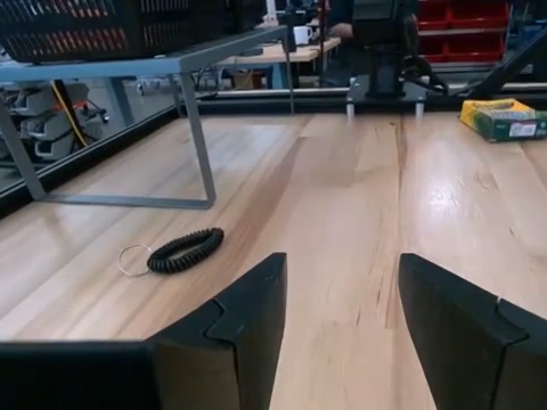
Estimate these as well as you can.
- Which way should the end effector shift to line up with the black coil seen at 206,239, left or right?
[A] right [B] left
- [B] left
- Which way is the box seen at 507,121 from the fingertips, left or right, and how far?
[A] right 0.22 m [B] left 0.22 m
- [A] right 0.22 m
- What forward advance puts the fingertips level with the black coil seen at 206,239?
[A] 0.18 m [B] 0.10 m
- [A] 0.18 m
- What is the remaining forward travel for the fingers to reach the box seen at 507,121?
[A] 0.35 m [B] 1.21 m [C] 0.65 m
- [A] 0.35 m
